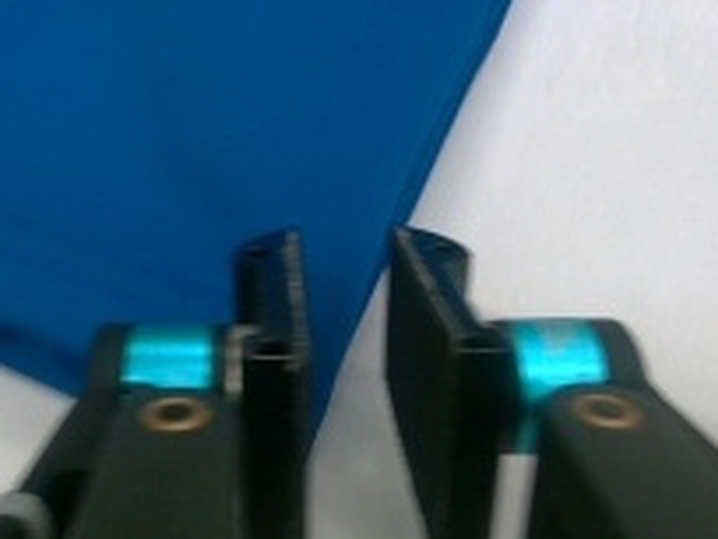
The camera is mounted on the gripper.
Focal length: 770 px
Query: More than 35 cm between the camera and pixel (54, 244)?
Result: nope
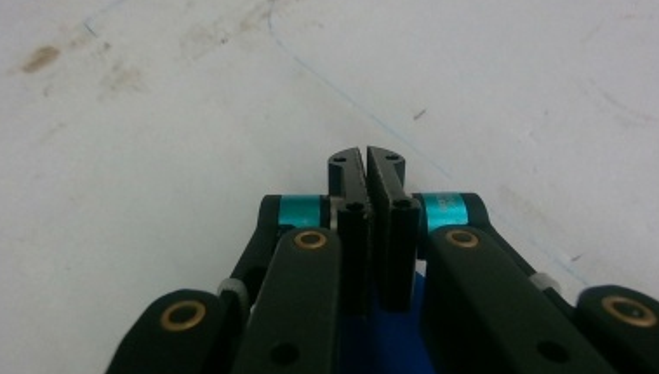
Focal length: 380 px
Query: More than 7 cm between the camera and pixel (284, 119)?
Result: yep
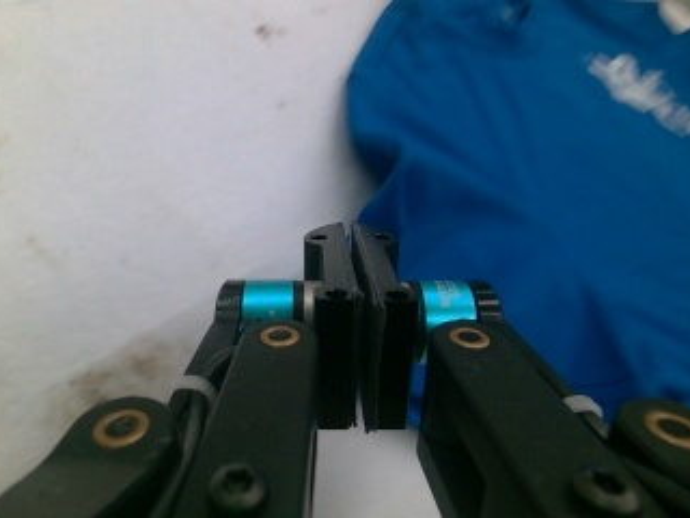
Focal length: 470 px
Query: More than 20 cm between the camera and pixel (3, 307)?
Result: nope
